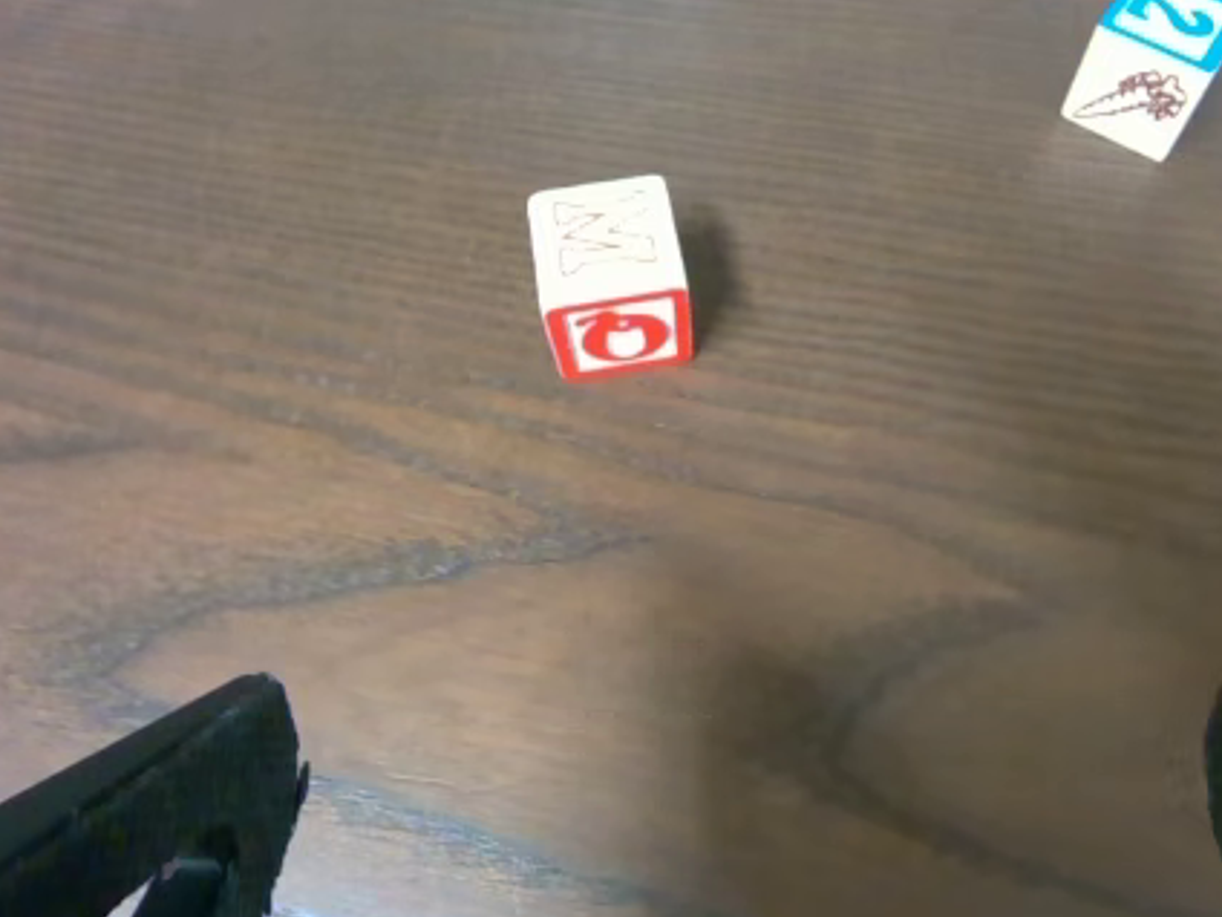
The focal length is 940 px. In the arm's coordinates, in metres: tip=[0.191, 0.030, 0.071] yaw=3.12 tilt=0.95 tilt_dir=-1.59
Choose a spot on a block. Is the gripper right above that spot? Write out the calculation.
Block: pixel (1171, 27)
Spot straight below the gripper: (738, 830)
Offset right in the picture: about 0.103 m
Offset up in the picture: about 0.172 m
Picture right, in the arm's axes = (cos(yaw), sin(yaw)) = (cos(3.12), sin(3.12)) = (-1.000, 0.022)
Picture up, in the arm's axes = (-sin(yaw), cos(yaw)) = (-0.022, -1.000)
Move = offset right * picture right + offset up * picture up = 0.103 * (-1.000, 0.022) + 0.172 * (-0.022, -1.000) = (-0.107, -0.170) m
Goal = tip + move = (0.191, 0.030) + (-0.107, -0.170) = (0.084, -0.140) m
Length of the move = sqrt((-0.107)^2 + (-0.170)^2) = 0.201 m
Lined up (within 0.02 m)? 0.201 >= 0.02, so no
